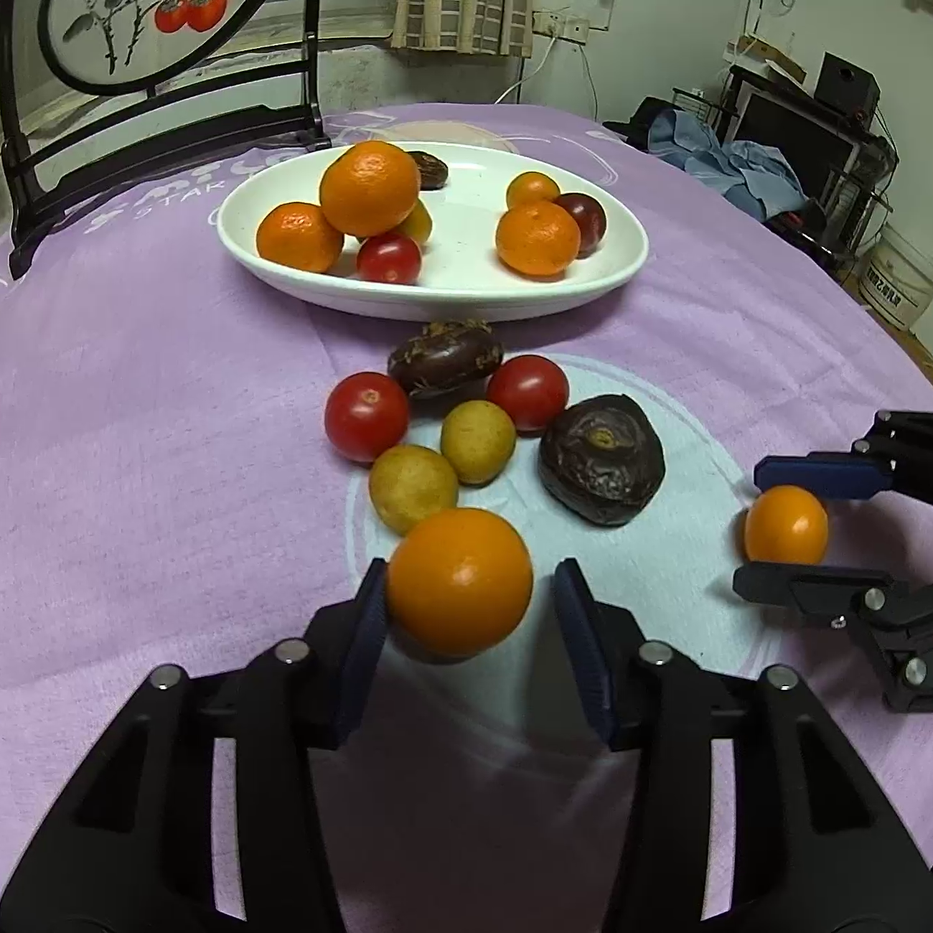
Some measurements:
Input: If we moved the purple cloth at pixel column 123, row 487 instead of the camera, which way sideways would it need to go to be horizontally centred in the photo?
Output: right
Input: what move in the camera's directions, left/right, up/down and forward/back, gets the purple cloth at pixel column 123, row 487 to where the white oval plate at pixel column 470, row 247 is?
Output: right: 0.127m; up: 0.130m; forward: 0.107m
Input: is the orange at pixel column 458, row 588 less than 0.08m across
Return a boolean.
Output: true
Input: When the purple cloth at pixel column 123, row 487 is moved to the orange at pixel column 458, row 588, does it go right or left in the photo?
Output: right
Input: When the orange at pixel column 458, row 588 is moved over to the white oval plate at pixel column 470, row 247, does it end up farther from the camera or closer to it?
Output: farther
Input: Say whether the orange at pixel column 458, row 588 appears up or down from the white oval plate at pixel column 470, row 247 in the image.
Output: down
